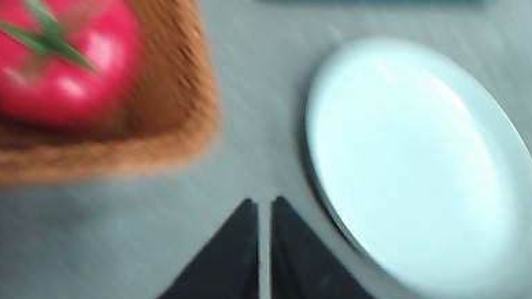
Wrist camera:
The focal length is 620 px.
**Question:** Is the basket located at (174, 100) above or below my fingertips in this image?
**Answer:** above

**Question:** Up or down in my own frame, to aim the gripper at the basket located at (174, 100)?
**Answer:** down

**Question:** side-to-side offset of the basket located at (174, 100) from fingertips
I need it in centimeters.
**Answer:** left 4.9 centimeters

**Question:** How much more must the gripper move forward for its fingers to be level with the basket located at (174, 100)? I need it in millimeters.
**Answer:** 199 millimeters

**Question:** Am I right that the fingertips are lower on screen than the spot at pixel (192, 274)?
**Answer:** no

